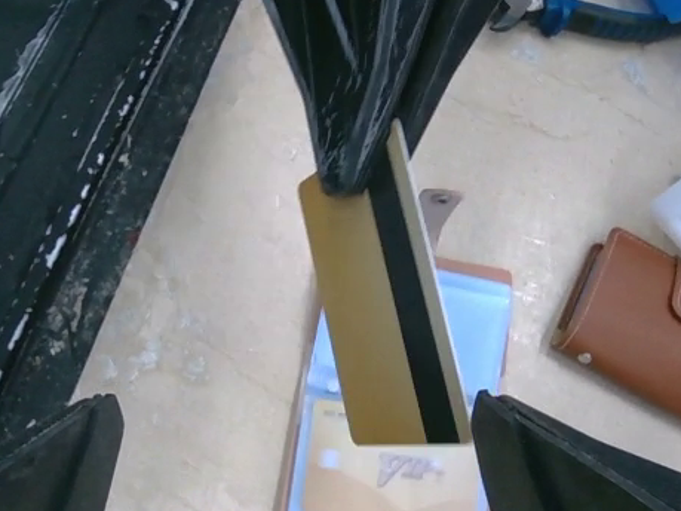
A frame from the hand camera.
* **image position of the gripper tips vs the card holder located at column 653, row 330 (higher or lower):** Lower.
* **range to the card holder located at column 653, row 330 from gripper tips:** 10.5 inches.
